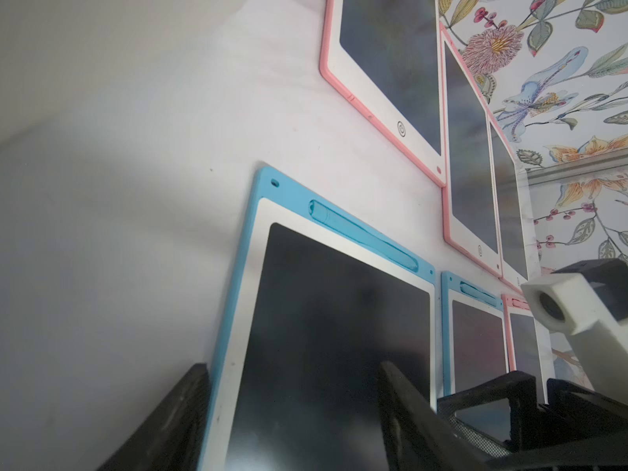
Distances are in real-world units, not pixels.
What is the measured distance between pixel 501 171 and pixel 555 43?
0.190m

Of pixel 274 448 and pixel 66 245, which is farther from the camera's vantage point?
pixel 274 448

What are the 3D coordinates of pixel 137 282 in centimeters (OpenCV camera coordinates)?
(-5.7, 1.4, 8.2)

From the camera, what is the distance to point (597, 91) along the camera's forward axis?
51.6 centimetres

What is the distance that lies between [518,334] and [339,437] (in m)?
0.397

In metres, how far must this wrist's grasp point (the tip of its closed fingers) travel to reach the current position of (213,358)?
0.031

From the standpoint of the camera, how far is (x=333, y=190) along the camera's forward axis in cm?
16.2

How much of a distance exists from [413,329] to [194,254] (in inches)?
6.51

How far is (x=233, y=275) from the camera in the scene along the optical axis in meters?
0.105

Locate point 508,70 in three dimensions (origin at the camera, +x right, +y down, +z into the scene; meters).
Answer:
(0.338, -0.271, 0.482)

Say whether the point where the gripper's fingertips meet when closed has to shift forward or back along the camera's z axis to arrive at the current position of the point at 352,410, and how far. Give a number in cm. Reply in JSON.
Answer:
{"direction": "forward", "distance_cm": 5.0}

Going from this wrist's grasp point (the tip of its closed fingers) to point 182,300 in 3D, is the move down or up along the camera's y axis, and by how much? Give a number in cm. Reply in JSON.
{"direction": "up", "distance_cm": 2.7}

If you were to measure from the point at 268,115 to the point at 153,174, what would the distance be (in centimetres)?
6.6

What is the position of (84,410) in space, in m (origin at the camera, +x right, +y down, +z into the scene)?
(-0.064, 0.046, 0.070)

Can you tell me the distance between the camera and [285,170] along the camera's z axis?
13.6 cm

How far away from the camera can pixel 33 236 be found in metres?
0.066

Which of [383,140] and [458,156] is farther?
[458,156]

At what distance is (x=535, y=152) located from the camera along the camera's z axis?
69.1cm

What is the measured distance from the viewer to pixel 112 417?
7.4 cm

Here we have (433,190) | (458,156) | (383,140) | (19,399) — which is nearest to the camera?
(19,399)

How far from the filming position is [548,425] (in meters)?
0.202

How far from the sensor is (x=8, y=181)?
64 millimetres

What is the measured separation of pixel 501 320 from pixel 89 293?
43.5cm

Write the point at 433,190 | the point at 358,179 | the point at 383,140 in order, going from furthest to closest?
the point at 433,190 → the point at 383,140 → the point at 358,179

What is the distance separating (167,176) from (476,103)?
48.5 centimetres

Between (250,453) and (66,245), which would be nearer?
(66,245)

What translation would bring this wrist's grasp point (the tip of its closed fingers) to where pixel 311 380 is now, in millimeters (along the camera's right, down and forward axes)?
(5, 16, 32)
